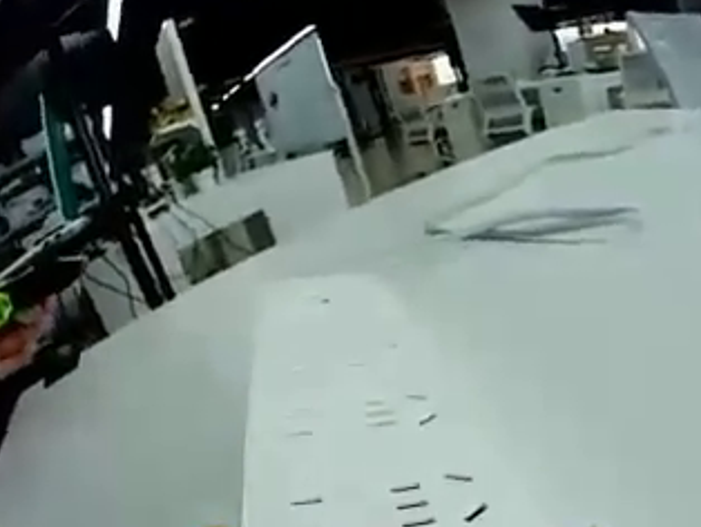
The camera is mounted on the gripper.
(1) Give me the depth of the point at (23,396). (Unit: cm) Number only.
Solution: 42.4
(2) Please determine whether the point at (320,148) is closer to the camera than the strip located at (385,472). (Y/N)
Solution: N
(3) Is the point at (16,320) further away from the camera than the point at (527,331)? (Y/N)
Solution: Y
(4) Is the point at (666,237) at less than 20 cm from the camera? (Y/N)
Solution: N
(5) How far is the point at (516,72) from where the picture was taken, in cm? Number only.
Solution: 603.0
